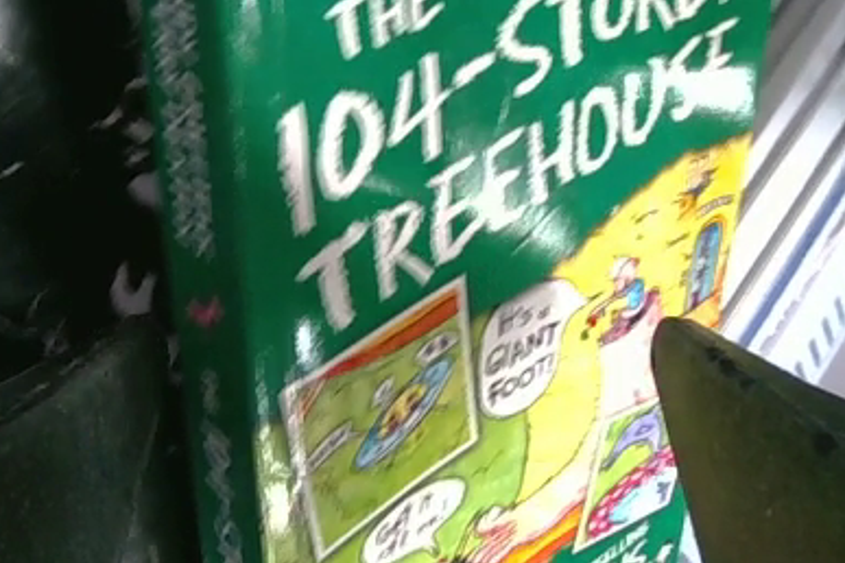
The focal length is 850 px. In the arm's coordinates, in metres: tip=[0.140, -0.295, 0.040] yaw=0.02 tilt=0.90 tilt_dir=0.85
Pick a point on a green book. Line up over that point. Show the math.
Green book: at (466, 310)
Where the gripper would land: (413, 340)
Gap right in the image ≈ 0.006 m
Gap up in the image ≈ 0.006 m
Image right, in the arm's axes = (cos(yaw), sin(yaw)) = (cos(0.02), sin(0.02)) = (1.000, 0.020)
Image up, in the arm's axes = (-sin(yaw), cos(yaw)) = (-0.020, 1.000)
Move = gap right * image right + gap up * image up = 0.006 * (1.000, 0.020) + 0.006 * (-0.020, 1.000) = (0.006, 0.006) m
Target = tip + move = (0.140, -0.295) + (0.006, 0.006) = (0.146, -0.289) m
Distance to move = sqrt(0.006^2 + 0.006^2) = 0.008 m
Lined up before moving (within 0.02 m)? 0.008 < 0.02, so yes
